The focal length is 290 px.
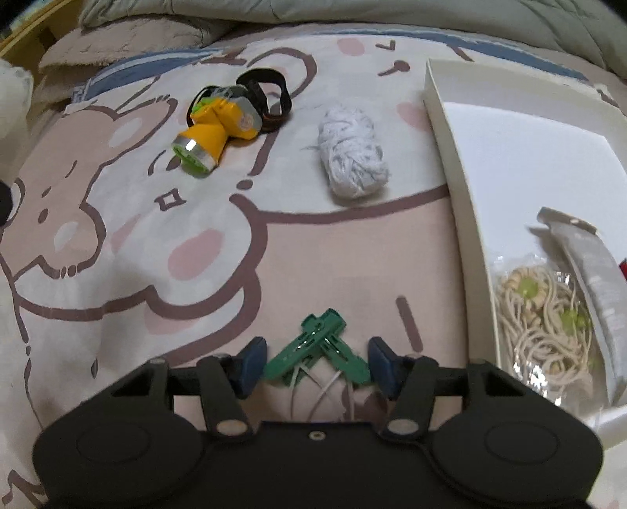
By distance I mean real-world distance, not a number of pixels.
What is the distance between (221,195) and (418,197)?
0.522 feet

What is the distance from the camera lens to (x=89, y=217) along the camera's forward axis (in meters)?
0.26

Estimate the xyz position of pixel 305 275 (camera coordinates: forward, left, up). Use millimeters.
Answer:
(190, 10, -2)

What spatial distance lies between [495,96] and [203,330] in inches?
13.63

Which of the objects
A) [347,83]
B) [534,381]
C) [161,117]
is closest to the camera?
[534,381]

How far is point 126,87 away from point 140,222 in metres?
0.34

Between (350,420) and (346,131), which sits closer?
(350,420)

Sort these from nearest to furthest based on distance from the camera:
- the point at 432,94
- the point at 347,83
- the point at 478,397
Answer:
the point at 478,397
the point at 432,94
the point at 347,83

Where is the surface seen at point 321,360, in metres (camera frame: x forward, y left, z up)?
(0.168, -0.001, -0.052)

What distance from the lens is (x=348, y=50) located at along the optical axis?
271 millimetres

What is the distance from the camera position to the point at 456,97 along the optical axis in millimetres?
236

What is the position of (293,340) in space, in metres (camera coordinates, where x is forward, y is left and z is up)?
(0.164, 0.015, -0.039)

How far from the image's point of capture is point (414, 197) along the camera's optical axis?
0.21m

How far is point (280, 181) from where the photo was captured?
22.9 cm

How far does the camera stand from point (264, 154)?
24.7cm

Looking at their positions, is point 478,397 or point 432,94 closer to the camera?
point 478,397

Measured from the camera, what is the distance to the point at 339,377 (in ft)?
0.54

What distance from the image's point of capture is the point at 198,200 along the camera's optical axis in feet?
0.78

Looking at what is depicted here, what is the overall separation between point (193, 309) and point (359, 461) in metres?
0.17

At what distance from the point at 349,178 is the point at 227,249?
0.329 feet

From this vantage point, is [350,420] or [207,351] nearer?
[350,420]

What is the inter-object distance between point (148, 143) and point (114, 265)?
16.8 centimetres

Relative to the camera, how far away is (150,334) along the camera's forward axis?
0.19 m
